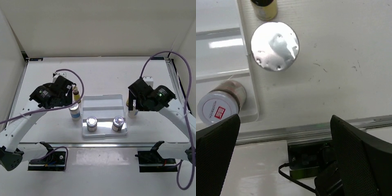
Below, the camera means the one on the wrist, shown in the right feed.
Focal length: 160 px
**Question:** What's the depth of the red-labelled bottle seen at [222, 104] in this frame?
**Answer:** 25 cm

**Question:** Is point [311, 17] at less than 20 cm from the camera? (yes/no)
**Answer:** no

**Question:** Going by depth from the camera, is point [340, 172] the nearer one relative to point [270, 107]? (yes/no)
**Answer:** yes

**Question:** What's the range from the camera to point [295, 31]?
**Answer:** 32 cm

